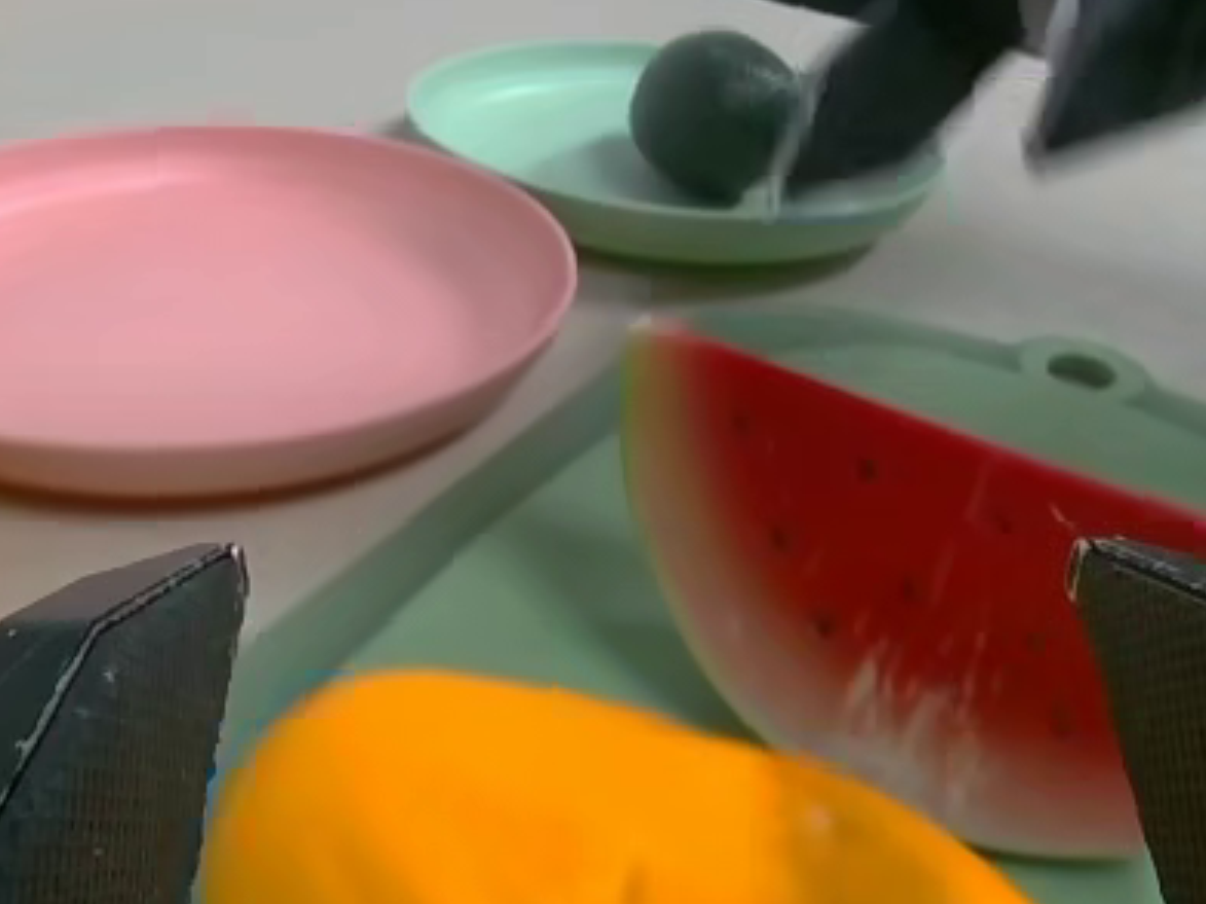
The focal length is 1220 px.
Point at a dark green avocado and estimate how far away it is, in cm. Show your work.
Pixel: (714, 94)
Edge pixels: (674, 183), (747, 37)
Size in pixels = √((747 − 674)² + (183 − 37)²) = 163 px
Real size ≈ 5.2 cm
Distance = focal length × real size ÷ size in pixels = 1220 × 5.2 ÷ 163 = 38.9 cm
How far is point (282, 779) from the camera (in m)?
0.130
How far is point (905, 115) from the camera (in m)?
0.262
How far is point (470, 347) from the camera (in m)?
0.319
